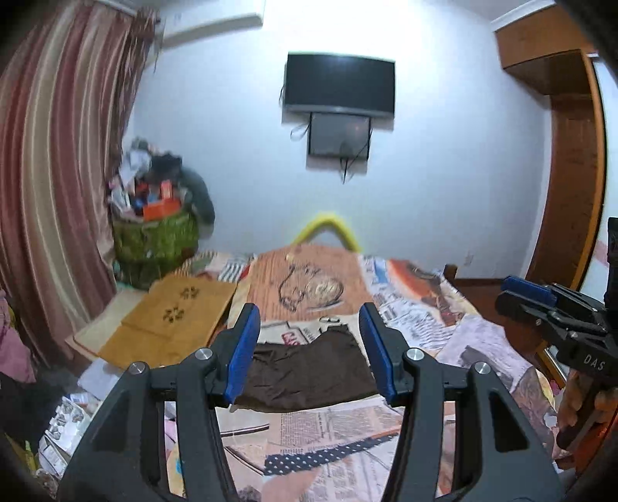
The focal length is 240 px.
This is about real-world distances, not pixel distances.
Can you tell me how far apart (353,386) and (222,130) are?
170.0 centimetres

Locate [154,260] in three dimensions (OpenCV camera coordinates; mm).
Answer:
(-1048, 73, 1358)

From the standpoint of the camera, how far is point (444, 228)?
1.660m

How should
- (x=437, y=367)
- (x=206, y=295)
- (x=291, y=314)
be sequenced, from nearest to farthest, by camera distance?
(x=437, y=367)
(x=291, y=314)
(x=206, y=295)

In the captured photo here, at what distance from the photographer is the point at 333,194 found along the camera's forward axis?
1.616 m

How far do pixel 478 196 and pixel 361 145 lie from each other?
3.520ft

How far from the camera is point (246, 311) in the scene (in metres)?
0.115

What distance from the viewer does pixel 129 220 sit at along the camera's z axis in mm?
1236

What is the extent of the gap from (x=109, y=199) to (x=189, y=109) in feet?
2.920

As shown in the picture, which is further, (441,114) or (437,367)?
(441,114)

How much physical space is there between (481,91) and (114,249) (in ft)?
10.038

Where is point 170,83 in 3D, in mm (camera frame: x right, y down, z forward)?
(-1113, -1330, 1301)

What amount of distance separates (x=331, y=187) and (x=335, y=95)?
2.091 feet

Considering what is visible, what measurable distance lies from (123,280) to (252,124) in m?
1.520

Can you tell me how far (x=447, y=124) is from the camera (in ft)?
4.431

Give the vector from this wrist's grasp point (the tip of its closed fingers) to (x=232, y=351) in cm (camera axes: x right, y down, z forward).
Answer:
(-3.0, 0.5, -4.7)

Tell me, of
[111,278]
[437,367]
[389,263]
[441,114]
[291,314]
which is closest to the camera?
[437,367]

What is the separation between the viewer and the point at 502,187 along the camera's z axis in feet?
4.861

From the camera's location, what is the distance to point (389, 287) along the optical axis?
32.09 inches

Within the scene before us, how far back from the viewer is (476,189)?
151.5 cm

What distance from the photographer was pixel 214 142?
58.89 inches

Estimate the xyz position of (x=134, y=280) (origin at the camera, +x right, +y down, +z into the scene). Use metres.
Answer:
(-1.386, 0.245, 1.500)

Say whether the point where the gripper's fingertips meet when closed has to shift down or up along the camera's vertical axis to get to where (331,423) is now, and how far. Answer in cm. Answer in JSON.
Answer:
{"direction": "down", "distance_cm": 24.9}

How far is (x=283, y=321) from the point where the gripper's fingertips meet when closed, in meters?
0.575

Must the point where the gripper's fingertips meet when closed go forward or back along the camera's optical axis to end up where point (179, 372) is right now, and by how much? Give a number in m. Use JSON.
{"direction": "back", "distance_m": 0.065}

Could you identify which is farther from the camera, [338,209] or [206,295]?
[338,209]

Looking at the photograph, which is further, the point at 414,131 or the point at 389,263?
the point at 414,131
